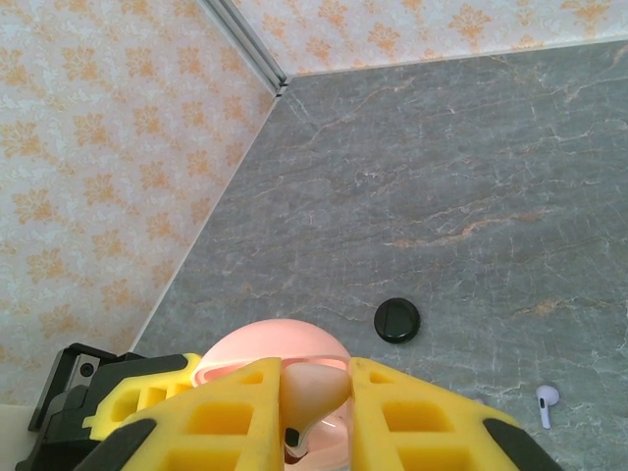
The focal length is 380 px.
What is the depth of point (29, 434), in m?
0.148
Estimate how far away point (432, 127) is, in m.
0.531
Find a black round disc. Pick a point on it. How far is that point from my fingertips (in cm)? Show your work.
Where the fingertips would meet: at (319, 376), depth ≈ 9.3 cm
Black round disc: at (397, 318), depth ≈ 40.2 cm
Ahead = object depth - fingertip depth = 40.2 - 9.3 = 30.9 cm
Right of the fingertips ≈ 8.3 cm
Down from the fingertips ≈ 5.5 cm
Distance = √(ahead² + right² + down²) = √(30.9² + 8.3² + 5.5²) = 32.5 cm
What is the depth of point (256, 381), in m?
0.080
